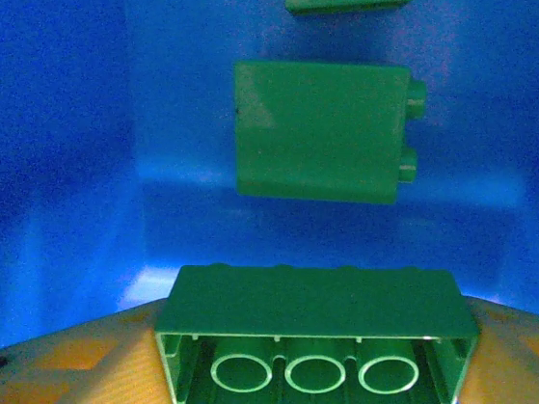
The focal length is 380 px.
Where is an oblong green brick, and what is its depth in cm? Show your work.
Location: (316, 306)
Endpoints: (155, 334), (478, 334)
Size in pixels = 478 - 155 = 323 px
Actual size ≈ 6.4 cm
Depth = focal length × actual size / size in pixels = 380 × 6.4 / 323 = 7.5 cm
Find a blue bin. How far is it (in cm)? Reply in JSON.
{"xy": [67, 153], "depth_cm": 9.5}
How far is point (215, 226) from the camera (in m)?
0.13
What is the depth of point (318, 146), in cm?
8.7
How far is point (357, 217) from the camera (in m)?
0.13
